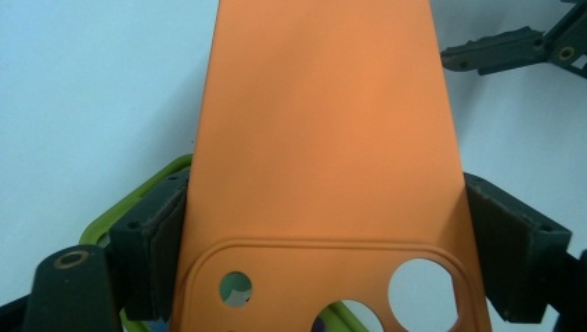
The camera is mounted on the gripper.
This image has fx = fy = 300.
<question>Please report how much more distance separates the camera from the surface at (392, 29) than from the surface at (319, 287). No need to be exact.</question>
<answer>About 23 millimeters</answer>
<question>Please report the distance between the lens and the surface at (96, 271). No need to be exact.</question>
<answer>About 54 millimeters</answer>
<question>Estimate how far from the lens the surface at (310, 151) is. No need to be exact.</question>
<answer>About 77 millimeters</answer>
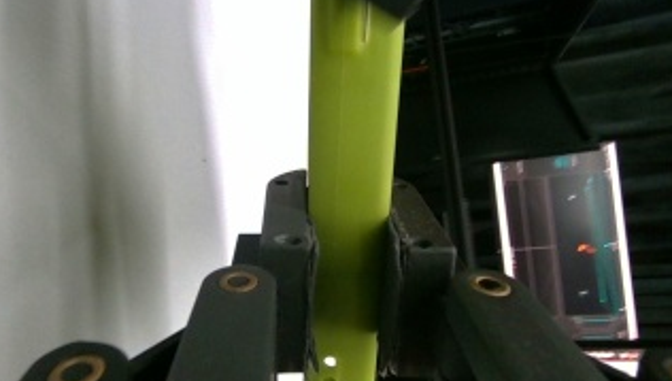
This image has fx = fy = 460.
<question>Please report the distance between the lens and the surface at (477, 94). No need to be exact.</question>
<answer>About 1304 millimeters</answer>
<question>Estimate how far from the lens the surface at (47, 11) is. No need to be exact.</question>
<answer>About 121 millimeters</answer>
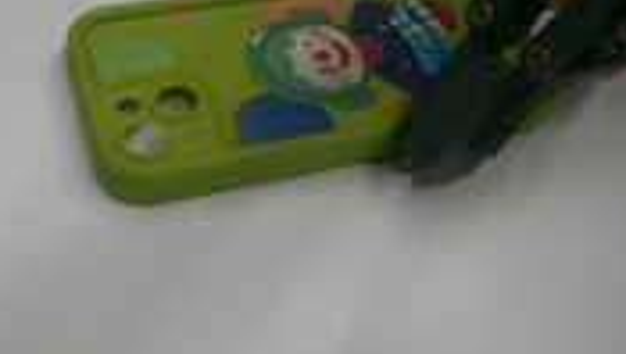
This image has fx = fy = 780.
<question>Please report the distance between the lens and the surface at (109, 37). No need to be exact.</question>
<answer>About 247 millimeters</answer>
<question>Estimate how far from the lens the surface at (609, 109) is. No need to be exact.</question>
<answer>About 279 millimeters</answer>
